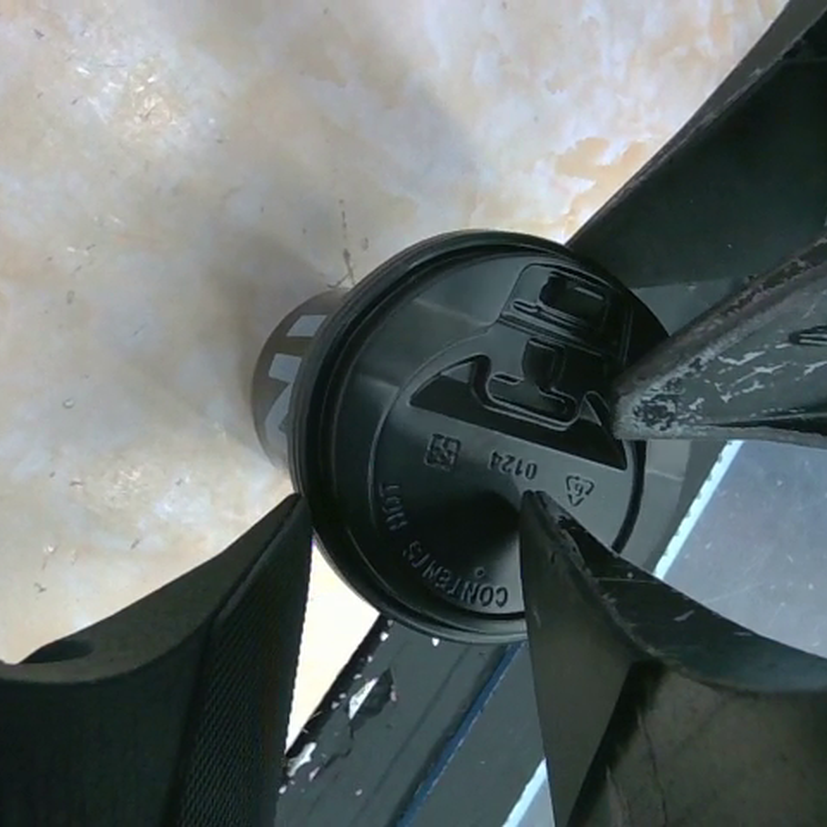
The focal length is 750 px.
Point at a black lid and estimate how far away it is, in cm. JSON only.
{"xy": [476, 343], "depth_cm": 15.0}
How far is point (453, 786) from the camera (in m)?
0.31
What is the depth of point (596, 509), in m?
0.16
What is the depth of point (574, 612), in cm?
9.6
